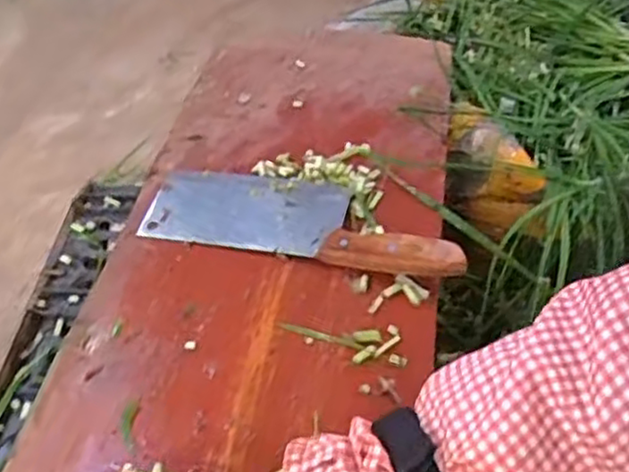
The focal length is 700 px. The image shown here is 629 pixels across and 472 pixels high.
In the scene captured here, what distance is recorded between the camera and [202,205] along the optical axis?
628 mm

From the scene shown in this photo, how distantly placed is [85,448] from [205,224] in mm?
209

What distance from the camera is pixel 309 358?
20.18 inches

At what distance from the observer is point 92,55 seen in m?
1.496

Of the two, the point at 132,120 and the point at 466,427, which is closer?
the point at 466,427

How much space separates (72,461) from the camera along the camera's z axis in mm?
474

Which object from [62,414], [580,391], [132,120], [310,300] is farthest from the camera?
[132,120]

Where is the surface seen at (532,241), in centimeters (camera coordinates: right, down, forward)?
(23.5, 0.6, 74.1)

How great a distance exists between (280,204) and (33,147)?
932mm

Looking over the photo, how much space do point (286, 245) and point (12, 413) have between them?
9.51 inches

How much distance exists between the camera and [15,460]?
47.4 cm

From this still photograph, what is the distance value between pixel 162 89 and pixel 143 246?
926 millimetres

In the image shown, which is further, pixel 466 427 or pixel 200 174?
pixel 200 174

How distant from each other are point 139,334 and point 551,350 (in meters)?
0.327

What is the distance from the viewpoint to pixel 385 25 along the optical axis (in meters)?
0.901

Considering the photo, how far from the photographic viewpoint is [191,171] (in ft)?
2.174

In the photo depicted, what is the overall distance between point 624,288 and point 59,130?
1.265 m

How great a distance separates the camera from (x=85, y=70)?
1.446 m

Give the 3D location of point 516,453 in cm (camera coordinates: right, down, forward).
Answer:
(8.9, 9.6, 30.4)

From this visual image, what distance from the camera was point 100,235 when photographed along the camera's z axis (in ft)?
2.151

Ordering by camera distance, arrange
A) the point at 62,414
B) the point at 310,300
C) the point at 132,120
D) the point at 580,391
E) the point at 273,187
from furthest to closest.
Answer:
1. the point at 132,120
2. the point at 273,187
3. the point at 310,300
4. the point at 62,414
5. the point at 580,391

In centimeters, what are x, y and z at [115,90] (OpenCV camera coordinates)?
(-40.0, -29.3, 142.8)

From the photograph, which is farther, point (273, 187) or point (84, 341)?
point (273, 187)
